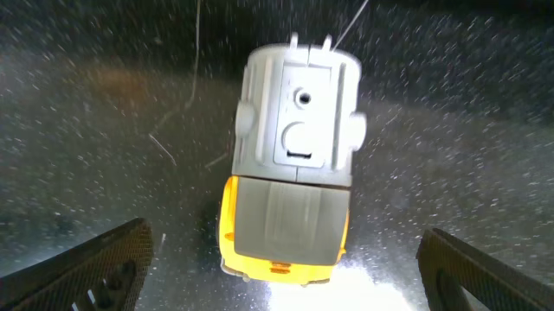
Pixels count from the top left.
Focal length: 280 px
### Depth of the point at 143,41 from the viewer? Use cm. No need to be exact. Don't use digits.
Seventeen centimetres.

### depth from camera for the grey-and-yellow toy truck near 294,148
Use cm. No need to be exact. Don't use digits.
Ten centimetres.

### Which is the closer of the two, the point at 305,219 or the point at 227,112?
The point at 305,219.

